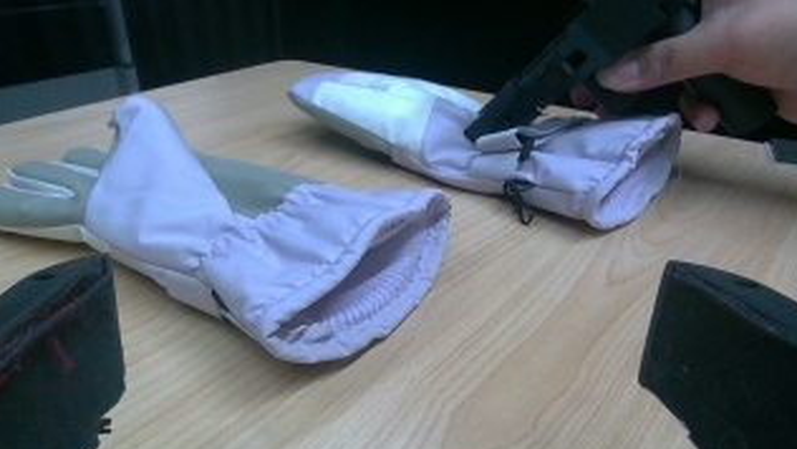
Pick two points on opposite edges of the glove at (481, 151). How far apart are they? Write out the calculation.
True span ≈ 19.1 cm
Edges: (341, 132), (666, 177)
Span in the image = √((666 − 341)² + (177 − 132)²) = 328 px
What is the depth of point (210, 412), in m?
0.178
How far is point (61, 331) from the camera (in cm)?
7.4
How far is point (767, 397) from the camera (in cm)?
7.0
